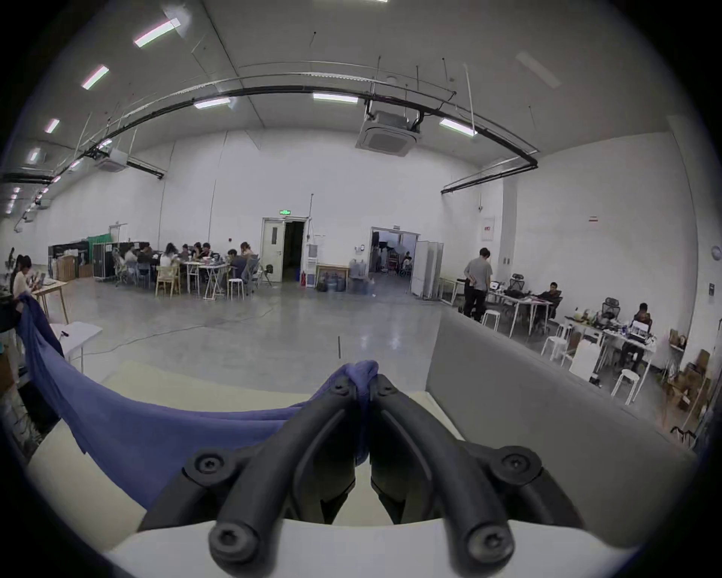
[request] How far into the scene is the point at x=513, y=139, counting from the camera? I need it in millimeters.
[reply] 3861 mm
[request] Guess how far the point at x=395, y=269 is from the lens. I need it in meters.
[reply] 7.931 m
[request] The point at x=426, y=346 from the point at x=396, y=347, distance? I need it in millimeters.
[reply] 484 mm
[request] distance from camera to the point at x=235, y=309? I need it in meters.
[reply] 3.696 m
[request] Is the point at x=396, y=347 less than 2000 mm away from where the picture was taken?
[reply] No
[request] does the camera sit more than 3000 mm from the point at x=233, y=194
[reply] Yes
